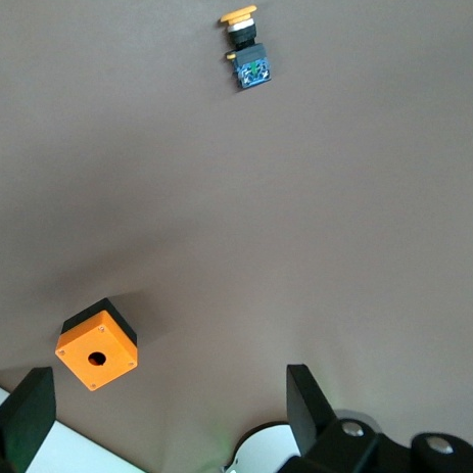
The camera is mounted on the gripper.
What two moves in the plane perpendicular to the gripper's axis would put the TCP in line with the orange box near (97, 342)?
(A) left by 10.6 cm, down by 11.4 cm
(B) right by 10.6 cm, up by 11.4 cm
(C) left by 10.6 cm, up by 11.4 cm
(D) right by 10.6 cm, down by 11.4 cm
A
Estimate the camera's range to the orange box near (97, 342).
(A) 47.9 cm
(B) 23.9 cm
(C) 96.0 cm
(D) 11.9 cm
A
